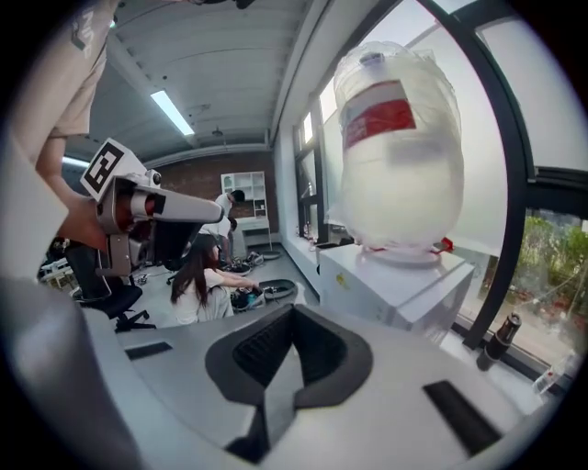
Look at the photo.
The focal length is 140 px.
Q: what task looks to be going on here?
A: It's not clear from one frame, but people seem to be working with handheld gripper-type gear in a workspace.
Q: What is the distance between the camera and the jug at (398, 152)? (in metres)
A: Roughly 0.16 m.
Q: I want to know how far the jug at (398, 152) is from the point at (268, 250). (in metres)
A: It comes to 3.30 m.
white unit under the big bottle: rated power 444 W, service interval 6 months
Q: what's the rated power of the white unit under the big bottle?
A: It's rated at 444 W.
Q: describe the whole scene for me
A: Fisheye view of a bright indoor workspace with windows along the right side and the dark gripper jaws at the bottom. A big plastic-wrapped water jug sits upside down on a white box-shaped unit near the windows. On the left someone holds a grey device with a black-and-white marker, and other people are further back, one of them low to the floor with long dark hair.
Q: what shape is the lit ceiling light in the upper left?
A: It's a long, thin rectangle.
